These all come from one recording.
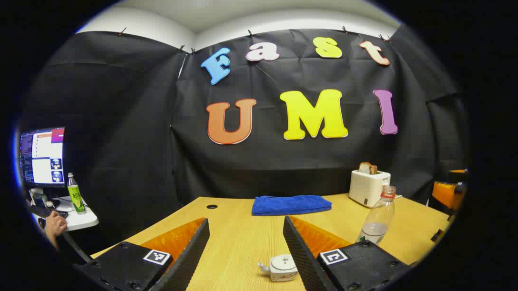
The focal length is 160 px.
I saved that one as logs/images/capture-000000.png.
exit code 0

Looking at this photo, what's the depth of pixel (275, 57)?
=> 0.834 m
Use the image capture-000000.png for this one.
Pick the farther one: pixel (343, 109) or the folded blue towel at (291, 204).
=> pixel (343, 109)
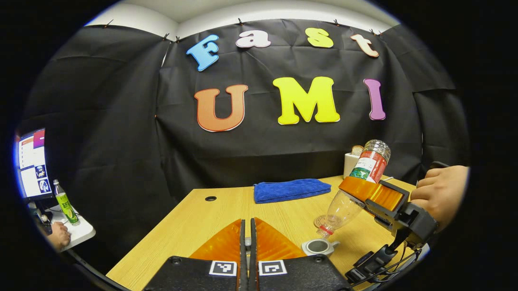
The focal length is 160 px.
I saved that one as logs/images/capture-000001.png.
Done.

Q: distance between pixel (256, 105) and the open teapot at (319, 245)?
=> 0.735 m
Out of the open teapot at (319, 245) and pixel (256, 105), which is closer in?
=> the open teapot at (319, 245)
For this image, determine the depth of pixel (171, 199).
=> 0.748 m
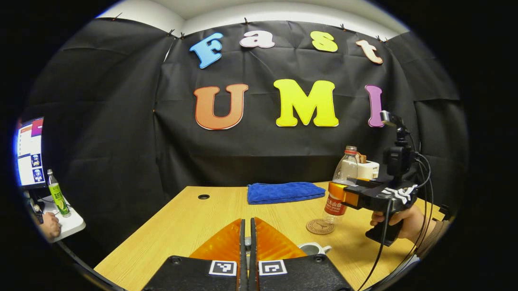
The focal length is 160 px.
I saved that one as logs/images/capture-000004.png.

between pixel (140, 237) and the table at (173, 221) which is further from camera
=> the table at (173, 221)
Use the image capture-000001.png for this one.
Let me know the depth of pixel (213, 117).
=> 0.778 m
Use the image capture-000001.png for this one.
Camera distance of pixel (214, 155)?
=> 0.763 m
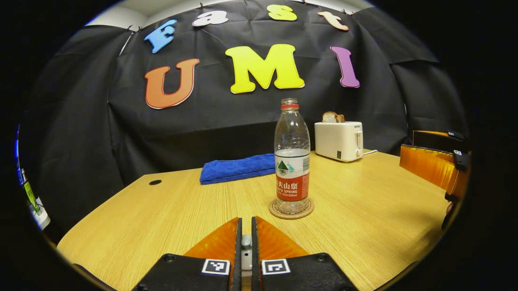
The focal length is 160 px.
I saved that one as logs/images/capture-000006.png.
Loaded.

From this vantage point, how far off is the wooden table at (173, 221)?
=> 0.232 m
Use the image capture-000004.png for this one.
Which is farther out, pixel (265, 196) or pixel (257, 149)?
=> pixel (257, 149)
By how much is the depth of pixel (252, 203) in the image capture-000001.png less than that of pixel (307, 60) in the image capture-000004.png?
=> 0.203 m
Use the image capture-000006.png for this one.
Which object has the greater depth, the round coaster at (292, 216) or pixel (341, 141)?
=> pixel (341, 141)
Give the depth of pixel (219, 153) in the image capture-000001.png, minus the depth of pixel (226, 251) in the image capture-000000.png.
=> 0.466 m
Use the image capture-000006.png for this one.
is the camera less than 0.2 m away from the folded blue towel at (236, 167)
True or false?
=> false
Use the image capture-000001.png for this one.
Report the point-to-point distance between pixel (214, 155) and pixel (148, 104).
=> 0.537 m
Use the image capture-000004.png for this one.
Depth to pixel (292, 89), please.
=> 0.758 m
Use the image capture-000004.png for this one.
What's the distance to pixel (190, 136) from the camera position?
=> 0.750 m
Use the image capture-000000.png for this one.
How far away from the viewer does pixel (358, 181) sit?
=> 0.553 m
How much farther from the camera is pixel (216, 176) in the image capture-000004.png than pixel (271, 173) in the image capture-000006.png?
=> 0.273 m
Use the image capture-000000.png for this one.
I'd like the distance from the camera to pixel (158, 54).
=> 0.750 m
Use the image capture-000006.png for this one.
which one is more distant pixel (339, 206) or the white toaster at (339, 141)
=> the white toaster at (339, 141)
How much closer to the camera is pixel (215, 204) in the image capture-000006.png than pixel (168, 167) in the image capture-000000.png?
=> 0.490 m
